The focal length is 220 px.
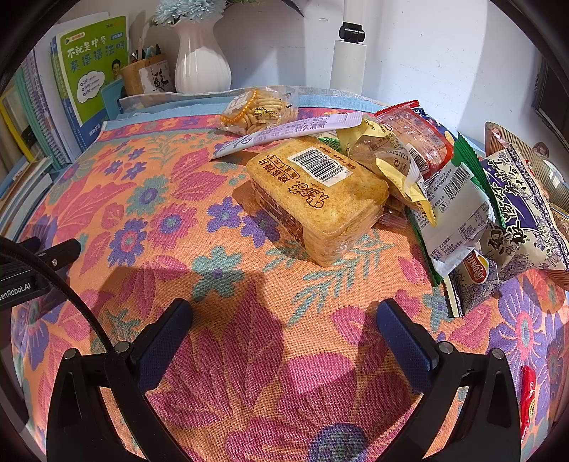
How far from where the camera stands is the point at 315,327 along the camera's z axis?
0.333ft

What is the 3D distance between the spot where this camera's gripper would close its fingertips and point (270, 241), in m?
0.035

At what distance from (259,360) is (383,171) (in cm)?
10.8

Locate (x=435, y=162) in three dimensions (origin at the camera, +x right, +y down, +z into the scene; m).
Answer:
(0.118, -0.057, 0.130)

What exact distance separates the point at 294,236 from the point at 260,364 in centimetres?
7.3

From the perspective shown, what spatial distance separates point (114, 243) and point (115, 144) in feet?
0.707

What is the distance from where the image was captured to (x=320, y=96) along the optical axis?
8.83 inches

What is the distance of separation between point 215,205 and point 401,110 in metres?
0.182

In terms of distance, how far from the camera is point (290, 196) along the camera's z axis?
0.356 ft

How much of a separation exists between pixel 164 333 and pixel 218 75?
1.125 ft

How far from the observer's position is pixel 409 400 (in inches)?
2.90

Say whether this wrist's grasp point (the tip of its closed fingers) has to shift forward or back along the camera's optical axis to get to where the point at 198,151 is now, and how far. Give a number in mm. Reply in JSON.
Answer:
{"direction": "forward", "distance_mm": 71}

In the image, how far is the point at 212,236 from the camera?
13.5 cm

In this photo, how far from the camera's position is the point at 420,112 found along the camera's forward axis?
17.4 cm

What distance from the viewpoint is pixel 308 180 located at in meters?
0.114

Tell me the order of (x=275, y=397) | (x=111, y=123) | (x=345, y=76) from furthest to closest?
(x=111, y=123), (x=345, y=76), (x=275, y=397)

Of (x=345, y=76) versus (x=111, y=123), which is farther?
(x=111, y=123)

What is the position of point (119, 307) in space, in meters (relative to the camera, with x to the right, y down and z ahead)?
(-0.102, 0.044, 0.104)

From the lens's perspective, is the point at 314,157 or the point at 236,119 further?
the point at 236,119

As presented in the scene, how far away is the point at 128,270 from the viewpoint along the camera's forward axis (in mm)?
119

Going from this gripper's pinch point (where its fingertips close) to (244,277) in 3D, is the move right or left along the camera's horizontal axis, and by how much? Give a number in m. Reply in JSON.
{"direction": "left", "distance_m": 0.022}

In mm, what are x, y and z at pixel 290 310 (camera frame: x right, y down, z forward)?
(4, 38, 107)

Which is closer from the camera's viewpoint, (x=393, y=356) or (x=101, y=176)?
(x=393, y=356)

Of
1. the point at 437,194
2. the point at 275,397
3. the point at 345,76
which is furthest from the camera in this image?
the point at 345,76

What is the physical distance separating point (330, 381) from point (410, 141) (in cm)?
17.0

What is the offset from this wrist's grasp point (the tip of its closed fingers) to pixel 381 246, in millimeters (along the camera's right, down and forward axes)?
(63, -30, 1)

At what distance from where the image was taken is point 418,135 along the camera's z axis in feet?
0.448
